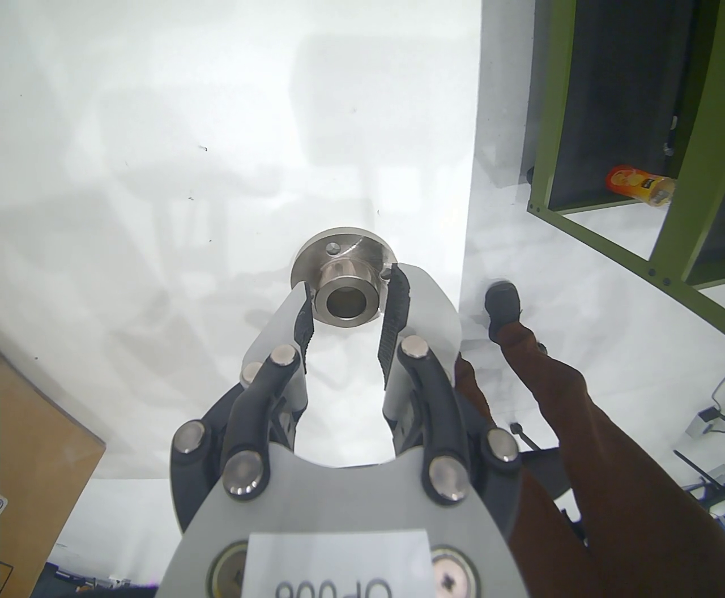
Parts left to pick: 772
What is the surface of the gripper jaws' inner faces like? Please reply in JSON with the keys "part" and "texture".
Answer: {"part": "inner faces of the gripper jaws", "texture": "dark and ridged"}
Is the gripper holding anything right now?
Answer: It doesn't appear to be gripping anything; its open jaws are positioned around a metal flanged part.
What distance separates the spot at pixel x=391, y=449 from the camera?
Answer: 24.7 cm
Is the camera closer to the spot at pixel x=562, y=408 than to the metal flanged bushing @ x=340, y=249?
Answer: no
how far away is the spot at pixel x=144, y=410 from the camera in this shot
Answer: 20.8 cm
Tell me how far into the scene the spot at pixel x=428, y=214 sits, measured from the camera.
Answer: 12.3 cm
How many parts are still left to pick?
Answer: 772 parts
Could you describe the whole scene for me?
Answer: A two-jaw gripper points down at a shiny round metal part with a flange, sitting on a white surface. To the right, a person in reddish-brown trousers and dark shoes stands near a green metal frame with a bottle with an orange and yellow label in it. A brown panel or box shows at the lower left.
